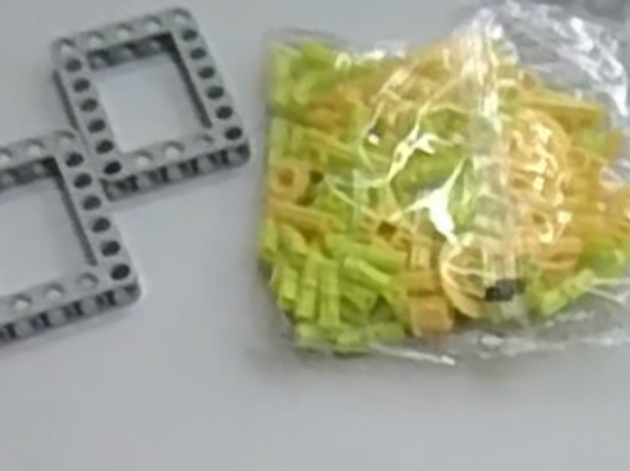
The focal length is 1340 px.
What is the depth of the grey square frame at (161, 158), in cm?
44.8
